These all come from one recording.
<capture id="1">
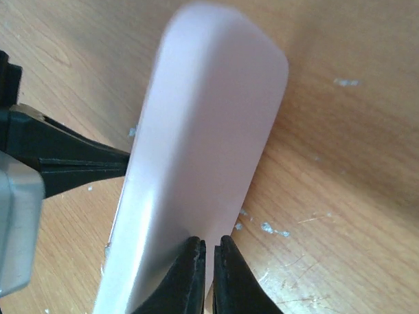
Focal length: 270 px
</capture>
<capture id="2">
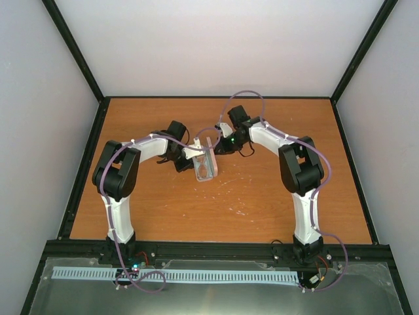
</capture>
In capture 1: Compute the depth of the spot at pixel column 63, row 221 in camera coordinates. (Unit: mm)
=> 250
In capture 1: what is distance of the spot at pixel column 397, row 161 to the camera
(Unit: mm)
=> 111
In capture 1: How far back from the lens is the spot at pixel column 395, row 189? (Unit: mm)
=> 111
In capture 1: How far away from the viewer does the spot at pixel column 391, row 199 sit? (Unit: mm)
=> 112
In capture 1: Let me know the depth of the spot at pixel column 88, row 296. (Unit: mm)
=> 232
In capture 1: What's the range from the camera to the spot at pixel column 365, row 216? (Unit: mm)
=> 118
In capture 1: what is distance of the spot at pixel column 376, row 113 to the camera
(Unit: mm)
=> 114
